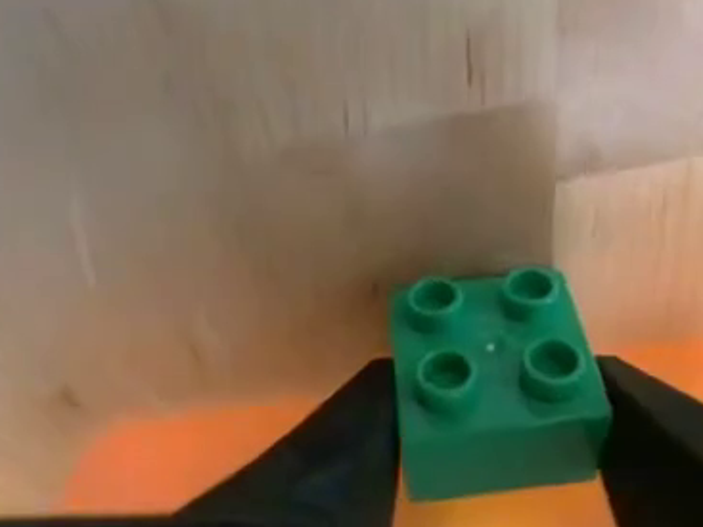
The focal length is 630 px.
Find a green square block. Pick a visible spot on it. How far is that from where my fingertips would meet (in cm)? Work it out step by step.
Where the fingertips would meet: at (491, 397), depth ~ 10.9 cm
Green square block: at (498, 384), depth ~ 9.6 cm
Forward = object depth - fingertip depth = 9.6 - 10.9 = -1.3 cm
Right of the fingertips ~ 0.0 cm
Down from the fingertips ~ -0.4 cm
Distance = sqrt(forward**2 + right**2 + down**2) = sqrt((-1.3)**2 + 0.0**2 + (-0.4)**2) = 1.4 cm
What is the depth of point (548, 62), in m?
0.087
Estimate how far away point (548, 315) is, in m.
0.103
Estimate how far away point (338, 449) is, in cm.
7.2
